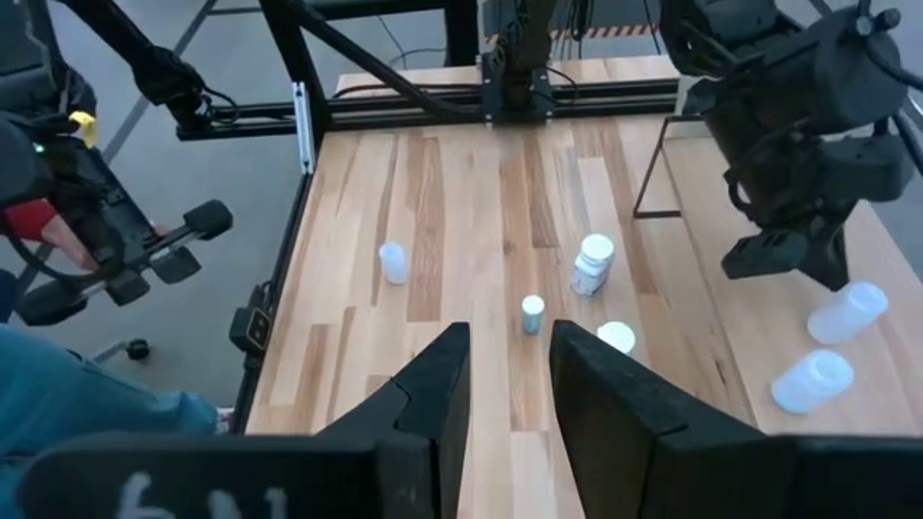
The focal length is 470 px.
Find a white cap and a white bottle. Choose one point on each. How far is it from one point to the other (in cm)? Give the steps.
White cap: pixel (616, 333), depth ≈ 51.2 cm
White bottle: pixel (597, 247), depth ≈ 58.1 cm
Gap across the image ≈ 9.7 cm
Depth gap = 58.1 − 51.2 = 6.9 cm
Straight-line distance = √(gap across the image² + depth gap²) = √(9.7² + 6.9²) = 11.9 cm
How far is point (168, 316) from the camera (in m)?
1.726
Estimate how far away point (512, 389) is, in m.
0.571
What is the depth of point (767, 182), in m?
0.383
